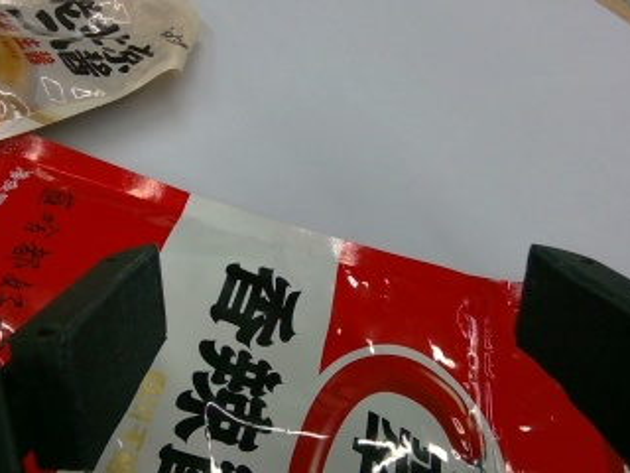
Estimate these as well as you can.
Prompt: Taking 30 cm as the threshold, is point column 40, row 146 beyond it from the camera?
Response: no

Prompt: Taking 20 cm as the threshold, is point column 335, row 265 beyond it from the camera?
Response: no

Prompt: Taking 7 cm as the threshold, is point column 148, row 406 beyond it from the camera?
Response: yes

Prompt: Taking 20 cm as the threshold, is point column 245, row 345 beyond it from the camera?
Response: no

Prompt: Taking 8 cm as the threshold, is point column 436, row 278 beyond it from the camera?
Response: yes

